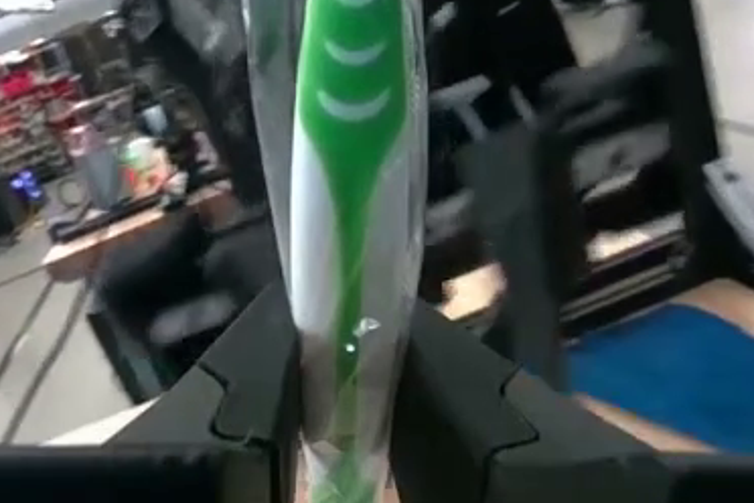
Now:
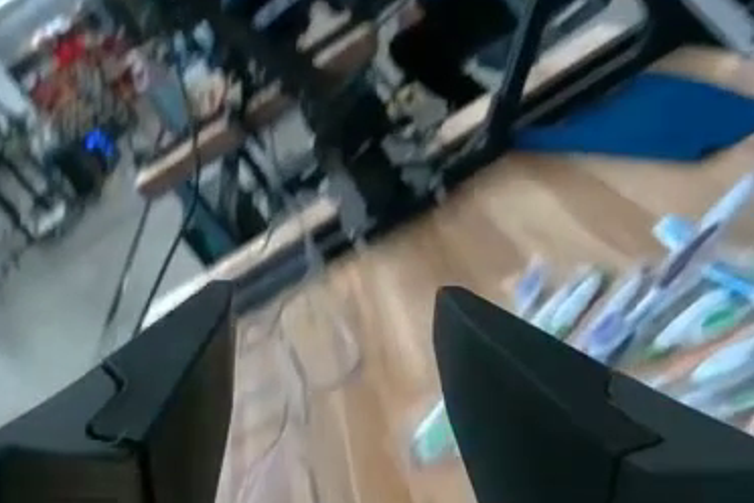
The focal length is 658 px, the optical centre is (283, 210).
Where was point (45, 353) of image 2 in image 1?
out of view
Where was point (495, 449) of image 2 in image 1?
on the gripper
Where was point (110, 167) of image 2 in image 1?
[33, 211]
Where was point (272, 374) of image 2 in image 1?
out of view
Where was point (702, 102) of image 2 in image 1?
out of view
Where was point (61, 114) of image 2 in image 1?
out of view
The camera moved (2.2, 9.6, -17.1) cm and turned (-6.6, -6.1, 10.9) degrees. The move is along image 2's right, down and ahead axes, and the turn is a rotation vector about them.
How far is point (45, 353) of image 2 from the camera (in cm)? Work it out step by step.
Same point in image 1: out of view, so can't triangulate
Depth: about 407.1 cm
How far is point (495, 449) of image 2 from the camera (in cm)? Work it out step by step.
Same point in image 1: it moves with the camera, so can't triangulate
Depth: about 8.4 cm
